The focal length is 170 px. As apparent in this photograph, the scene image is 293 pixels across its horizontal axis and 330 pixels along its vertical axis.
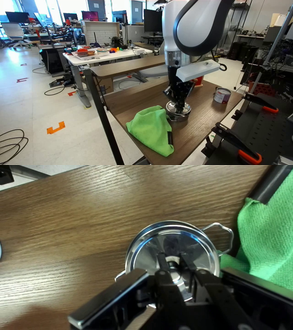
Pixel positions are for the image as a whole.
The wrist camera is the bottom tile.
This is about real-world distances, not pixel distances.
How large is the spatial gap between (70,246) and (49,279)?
6.4 cm

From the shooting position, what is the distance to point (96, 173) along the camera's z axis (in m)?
0.21

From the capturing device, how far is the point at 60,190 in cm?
22.0

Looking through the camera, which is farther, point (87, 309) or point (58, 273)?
point (58, 273)

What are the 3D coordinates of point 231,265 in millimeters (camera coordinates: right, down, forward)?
(94, 20, 187)

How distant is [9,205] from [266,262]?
12.66 inches

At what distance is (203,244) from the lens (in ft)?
0.57

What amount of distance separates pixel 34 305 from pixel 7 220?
135 millimetres

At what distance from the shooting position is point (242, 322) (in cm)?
7.6

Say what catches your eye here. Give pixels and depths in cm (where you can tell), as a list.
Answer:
- lid (147,250): 18.3 cm
- pot (168,223)

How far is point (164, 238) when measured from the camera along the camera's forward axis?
17.7 cm

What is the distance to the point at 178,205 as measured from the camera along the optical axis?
0.678 ft

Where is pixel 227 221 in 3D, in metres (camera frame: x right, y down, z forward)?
(0.098, -0.032, 0.203)

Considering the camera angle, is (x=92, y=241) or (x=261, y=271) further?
(x=92, y=241)

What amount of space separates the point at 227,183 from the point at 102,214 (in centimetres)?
15.7

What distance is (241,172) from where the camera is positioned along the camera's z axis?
0.622 feet

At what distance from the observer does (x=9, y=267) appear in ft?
0.84

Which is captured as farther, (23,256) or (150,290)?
(23,256)
